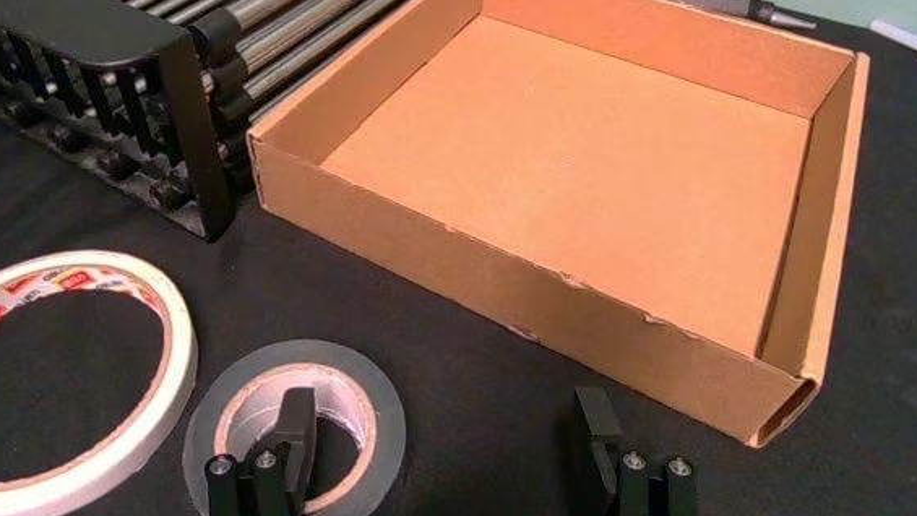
Input: Let's figure out how wide the brown box near (607, 166) is. Answer in meters.
Output: 0.203 m
Input: Where along the depth axis is the brown box near (607, 166), counting from the camera? Answer in meters.
Output: 0.289 m
